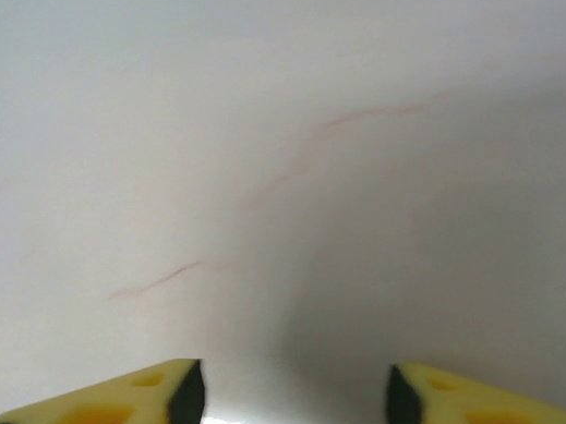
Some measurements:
Of the surface at [219, 193] and the surface at [433, 291], the shallower in depth is the surface at [433, 291].
From the surface at [433, 291] to the surface at [542, 28] it is six centimetres.
The z-distance from the camera to the surface at [276, 62] is eleven centimetres.
